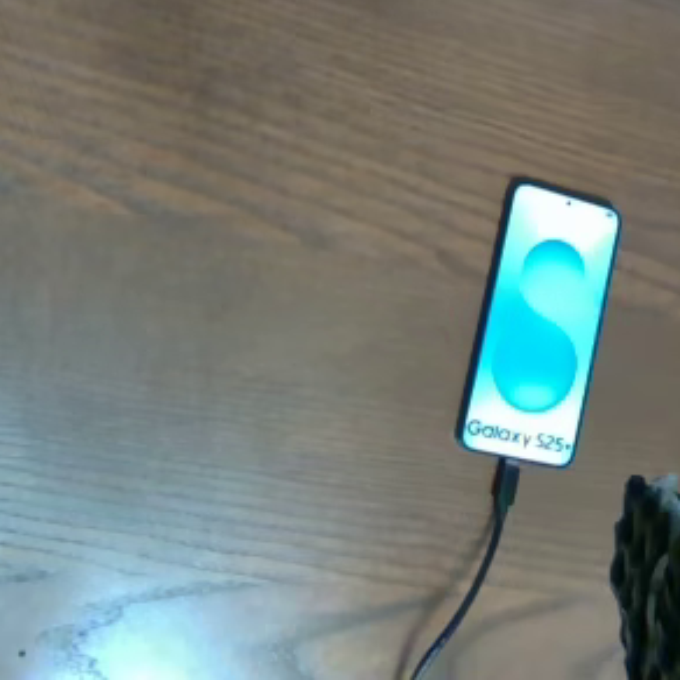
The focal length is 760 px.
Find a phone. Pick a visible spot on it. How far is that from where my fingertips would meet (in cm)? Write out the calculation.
Where the fingertips would meet: pixel (294, 530), depth ≈ 9.5 cm
Phone: pixel (520, 415), depth ≈ 43.8 cm
Forward = object depth - fingertip depth = 43.8 - 9.5 = 34.3 cm
Right of the fingertips ≈ 12.7 cm
Down from the fingertips ≈ 5.5 cm
Distance = √(forward² + right² + down²) = √(34.3² + 12.7² + 5.5²) = 37.0 cm
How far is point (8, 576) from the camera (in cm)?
36.8
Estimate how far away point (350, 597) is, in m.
0.414
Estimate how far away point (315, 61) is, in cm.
41.5
